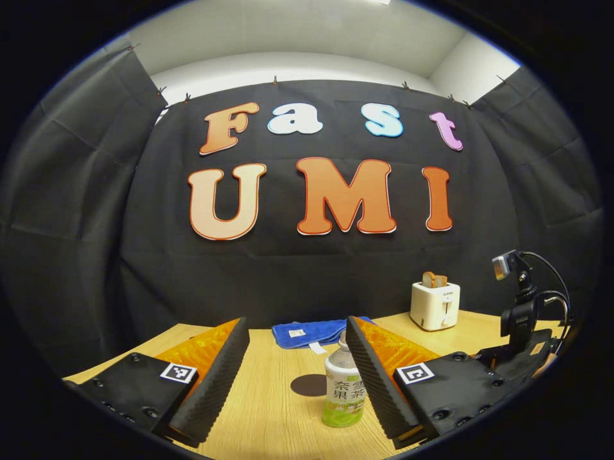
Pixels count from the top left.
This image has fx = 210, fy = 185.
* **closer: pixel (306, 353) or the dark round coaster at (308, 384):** The dark round coaster at (308, 384).
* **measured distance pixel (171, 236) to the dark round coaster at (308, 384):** 680 millimeters.
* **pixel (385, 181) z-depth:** 714 millimeters.
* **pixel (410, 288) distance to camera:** 685 millimeters.
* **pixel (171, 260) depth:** 615 millimeters.
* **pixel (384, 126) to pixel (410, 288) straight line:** 803 millimeters.
